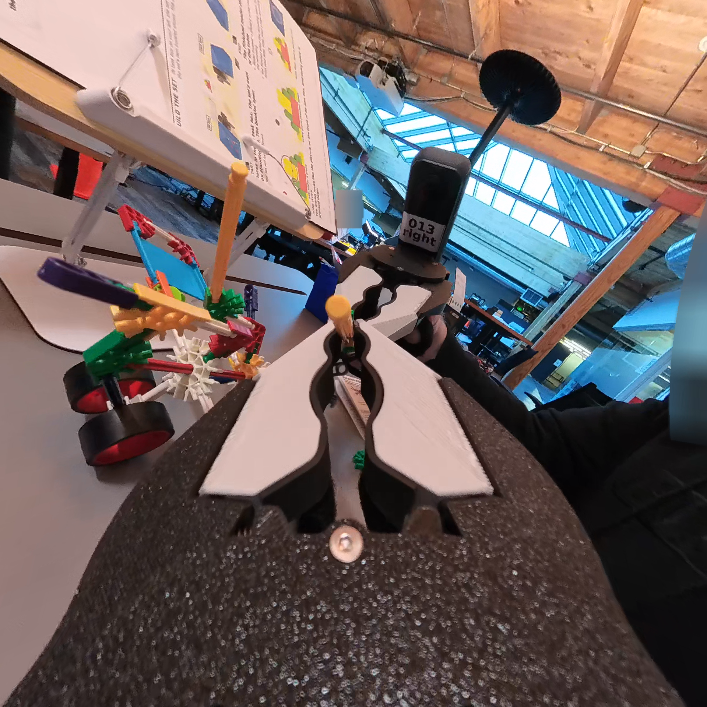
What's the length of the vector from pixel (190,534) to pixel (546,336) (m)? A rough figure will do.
4.32 metres.
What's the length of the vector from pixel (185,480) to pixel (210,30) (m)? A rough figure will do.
0.40 metres.
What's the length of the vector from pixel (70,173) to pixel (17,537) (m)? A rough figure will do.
2.03 metres.
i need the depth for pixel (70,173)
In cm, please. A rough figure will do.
144 centimetres.
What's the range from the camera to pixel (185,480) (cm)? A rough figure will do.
7 centimetres.
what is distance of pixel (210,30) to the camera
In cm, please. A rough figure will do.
28 centimetres.
